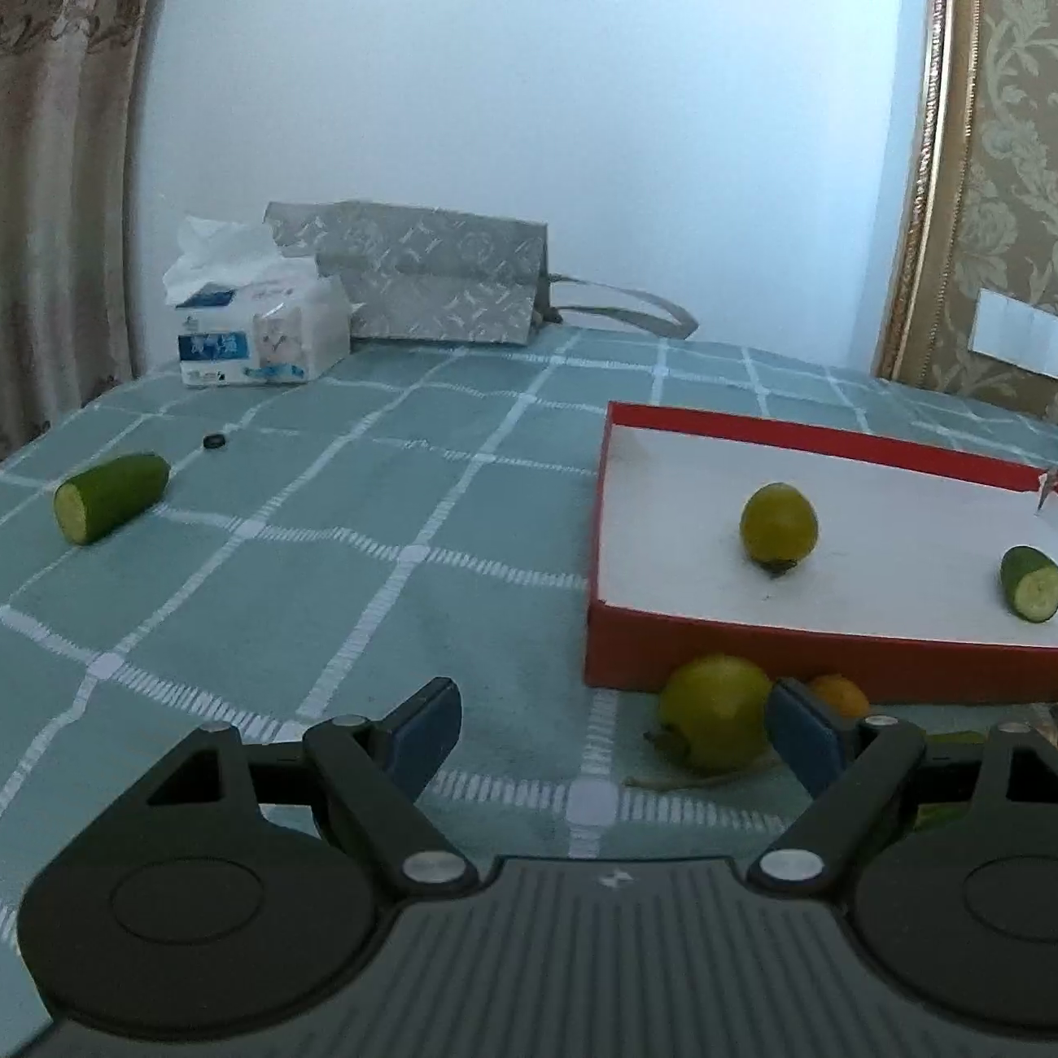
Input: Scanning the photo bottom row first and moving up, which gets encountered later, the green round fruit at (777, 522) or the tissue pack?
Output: the tissue pack
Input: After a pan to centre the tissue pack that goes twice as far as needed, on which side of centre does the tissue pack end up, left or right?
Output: right
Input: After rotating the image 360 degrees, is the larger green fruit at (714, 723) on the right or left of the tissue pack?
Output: right
